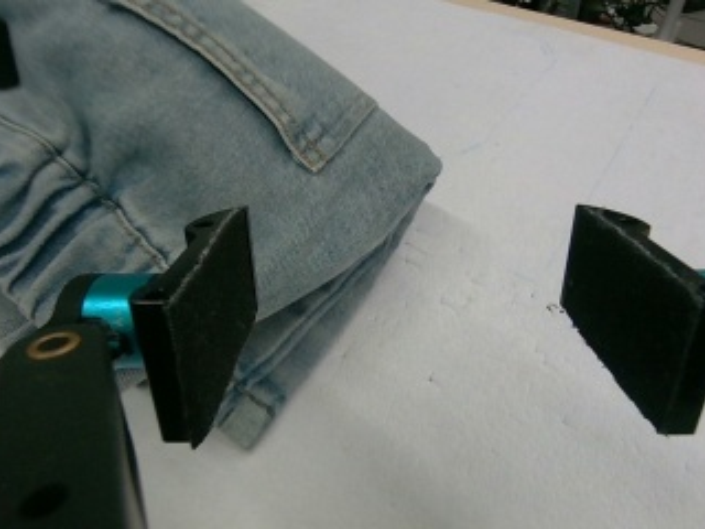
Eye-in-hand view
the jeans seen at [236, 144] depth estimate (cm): 20.1
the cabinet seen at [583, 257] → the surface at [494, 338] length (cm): Not in this picture.
